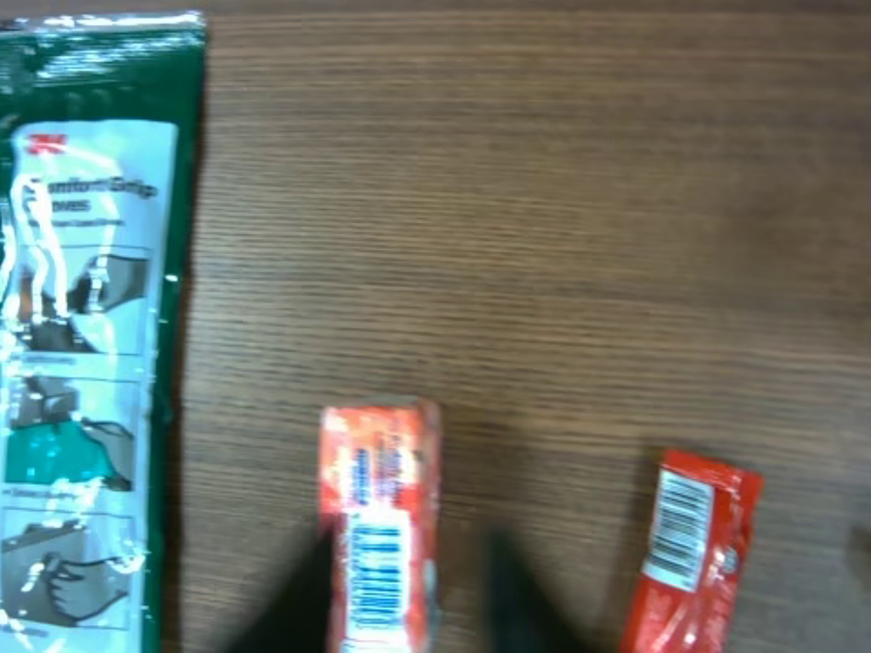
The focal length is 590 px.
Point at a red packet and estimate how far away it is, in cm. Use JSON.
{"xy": [710, 490], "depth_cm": 18.1}
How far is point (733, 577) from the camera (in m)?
0.18
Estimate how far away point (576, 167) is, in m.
0.20
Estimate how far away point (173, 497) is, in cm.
21.4
